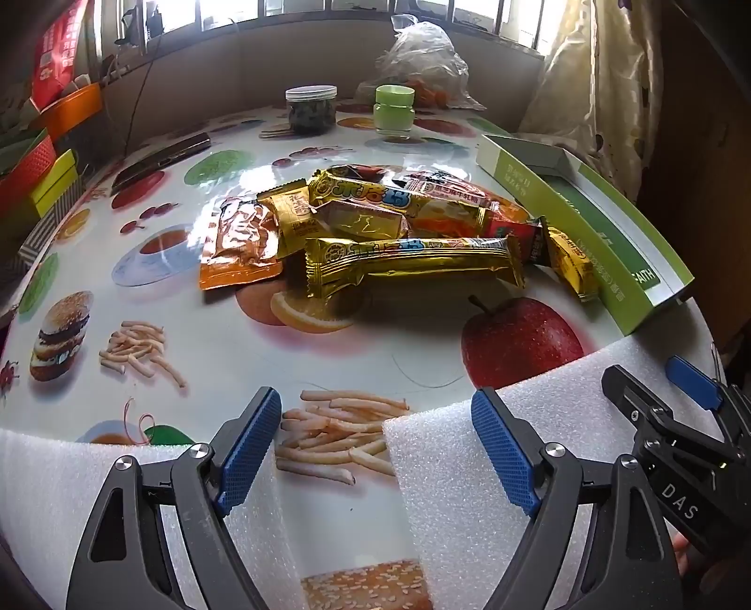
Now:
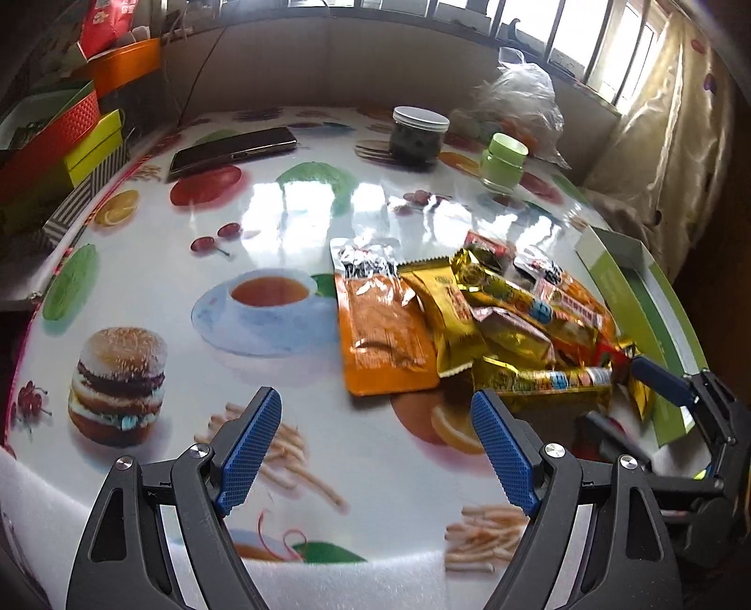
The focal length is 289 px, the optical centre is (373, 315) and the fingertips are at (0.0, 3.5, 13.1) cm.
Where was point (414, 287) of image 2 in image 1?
[266, 204]
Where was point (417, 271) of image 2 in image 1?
[273, 195]
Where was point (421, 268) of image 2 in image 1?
[278, 192]
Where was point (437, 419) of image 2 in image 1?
[277, 302]
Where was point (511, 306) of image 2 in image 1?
[362, 199]
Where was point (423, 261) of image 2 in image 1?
[280, 186]
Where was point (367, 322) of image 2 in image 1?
[225, 240]
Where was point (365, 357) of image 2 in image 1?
[217, 262]
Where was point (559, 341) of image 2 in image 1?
[424, 219]
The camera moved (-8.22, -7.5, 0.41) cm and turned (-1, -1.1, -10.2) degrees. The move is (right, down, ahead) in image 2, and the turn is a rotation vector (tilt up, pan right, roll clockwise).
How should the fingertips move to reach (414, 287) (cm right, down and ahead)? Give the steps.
Match in image 1: (266, 204)
Lens distortion: too large to triangulate
Depth: about 18.0 cm
Right of the camera = (x - centre x) * depth / focal length = (414 - 373) * 18.0 / 289 = 2.6 cm
Down from the camera = (y - centre y) * depth / focal length = (287 - 315) * 18.0 / 289 = -1.7 cm
Offset = (right, down, depth) - fingertips = (2.6, -1.7, 18.0) - (0.0, 3.5, 13.1) = (2.6, -5.2, 4.9) cm
Between the fingers? no
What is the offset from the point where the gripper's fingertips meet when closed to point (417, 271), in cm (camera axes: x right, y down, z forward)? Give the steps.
Match in image 1: (273, 195)
Lens distortion: too large to triangulate
Depth: about 18.8 cm
Right of the camera = (x - centre x) * depth / focal length = (417 - 373) * 18.8 / 289 = 2.9 cm
Down from the camera = (y - centre y) * depth / focal length = (271 - 315) * 18.8 / 289 = -2.9 cm
Offset = (right, down, depth) - fingertips = (2.9, -2.9, 18.8) - (0.0, 3.5, 13.1) = (2.9, -6.4, 5.7) cm
Between the fingers? no
